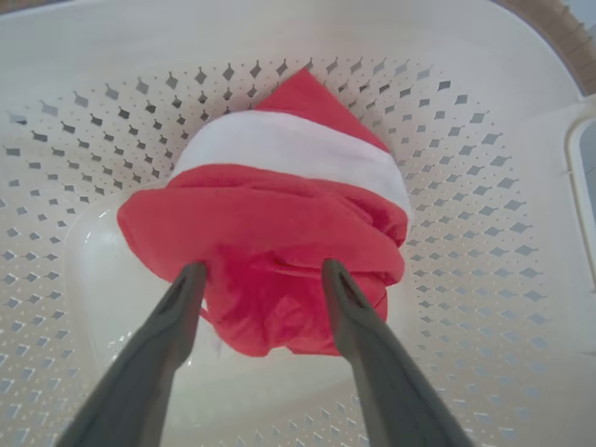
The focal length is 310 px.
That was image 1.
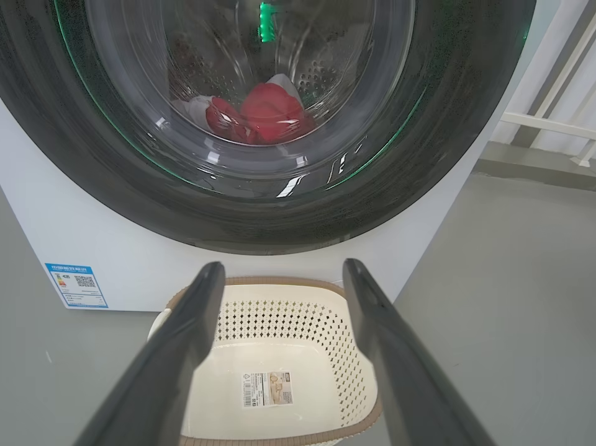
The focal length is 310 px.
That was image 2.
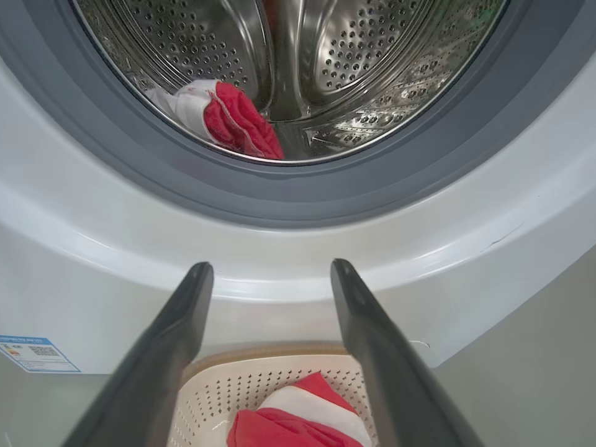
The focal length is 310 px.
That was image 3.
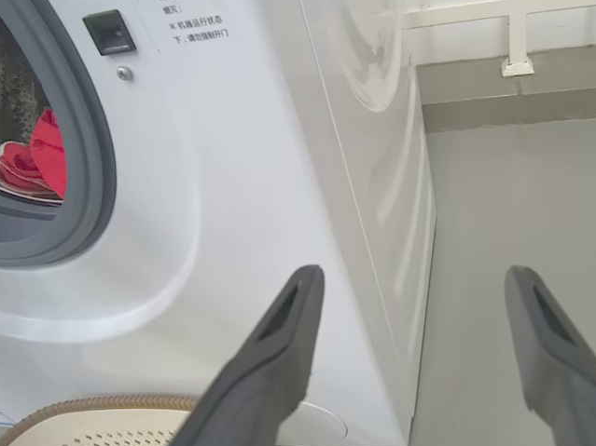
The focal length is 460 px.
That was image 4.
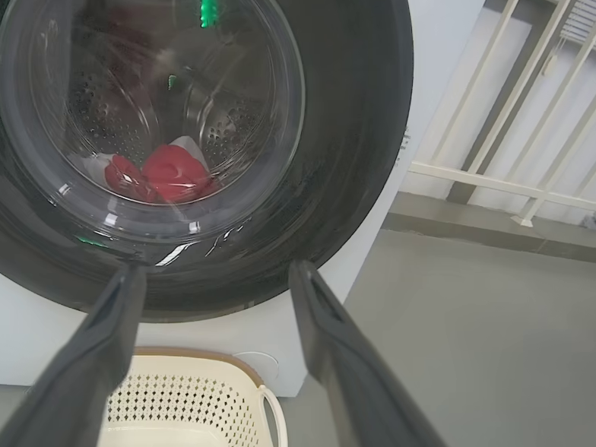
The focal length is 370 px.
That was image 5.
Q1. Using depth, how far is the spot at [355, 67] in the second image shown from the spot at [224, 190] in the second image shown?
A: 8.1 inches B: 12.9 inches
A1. A: 8.1 inches

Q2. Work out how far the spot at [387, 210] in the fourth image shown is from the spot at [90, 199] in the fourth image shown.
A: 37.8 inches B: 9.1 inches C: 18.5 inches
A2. B: 9.1 inches

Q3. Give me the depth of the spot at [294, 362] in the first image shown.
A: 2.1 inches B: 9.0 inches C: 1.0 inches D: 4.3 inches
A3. B: 9.0 inches

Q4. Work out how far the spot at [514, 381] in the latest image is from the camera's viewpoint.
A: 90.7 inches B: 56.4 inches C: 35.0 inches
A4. C: 35.0 inches

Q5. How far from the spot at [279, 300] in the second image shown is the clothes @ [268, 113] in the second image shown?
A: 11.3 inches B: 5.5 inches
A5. A: 11.3 inches

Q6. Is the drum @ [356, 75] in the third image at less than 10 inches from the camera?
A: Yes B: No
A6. B: No

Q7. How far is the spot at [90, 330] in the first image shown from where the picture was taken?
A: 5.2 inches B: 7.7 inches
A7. B: 7.7 inches

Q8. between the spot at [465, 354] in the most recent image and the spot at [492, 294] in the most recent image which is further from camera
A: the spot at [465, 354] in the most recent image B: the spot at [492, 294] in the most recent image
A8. B: the spot at [492, 294] in the most recent image

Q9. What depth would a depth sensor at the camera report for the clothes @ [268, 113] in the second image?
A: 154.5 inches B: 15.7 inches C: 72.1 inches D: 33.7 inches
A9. B: 15.7 inches

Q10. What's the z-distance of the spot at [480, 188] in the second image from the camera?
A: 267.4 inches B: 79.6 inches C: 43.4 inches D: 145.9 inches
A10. C: 43.4 inches

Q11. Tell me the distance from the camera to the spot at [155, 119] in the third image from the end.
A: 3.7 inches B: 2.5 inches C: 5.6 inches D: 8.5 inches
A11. D: 8.5 inches

